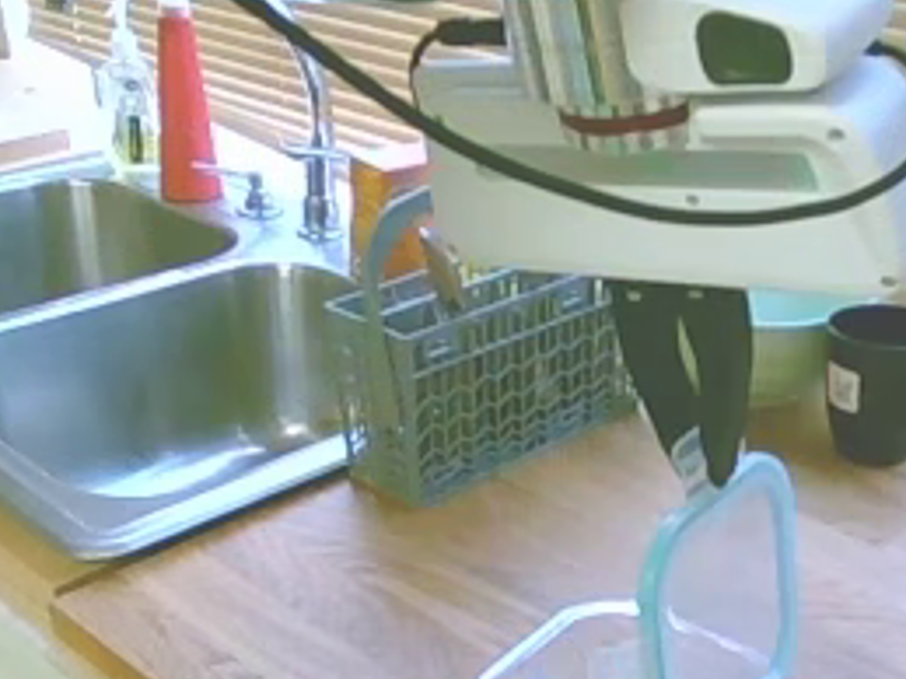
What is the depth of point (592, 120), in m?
0.478
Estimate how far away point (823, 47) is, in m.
0.420
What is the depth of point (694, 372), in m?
0.548
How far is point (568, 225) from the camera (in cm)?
52.8
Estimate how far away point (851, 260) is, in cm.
47.2
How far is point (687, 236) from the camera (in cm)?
50.2
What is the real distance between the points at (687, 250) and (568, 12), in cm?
9.9
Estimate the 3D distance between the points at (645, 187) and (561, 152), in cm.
3.7
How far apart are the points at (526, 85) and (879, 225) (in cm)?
13.0
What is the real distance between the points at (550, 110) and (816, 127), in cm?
10.6
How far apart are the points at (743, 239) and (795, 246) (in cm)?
2.0
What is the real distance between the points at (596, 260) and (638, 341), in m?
0.039
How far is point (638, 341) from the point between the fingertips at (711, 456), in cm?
6.3
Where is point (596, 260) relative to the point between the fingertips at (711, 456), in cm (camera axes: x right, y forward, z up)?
-4.8, -5.3, 7.3
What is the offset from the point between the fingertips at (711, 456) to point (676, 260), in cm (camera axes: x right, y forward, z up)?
-1.9, -7.3, 6.9
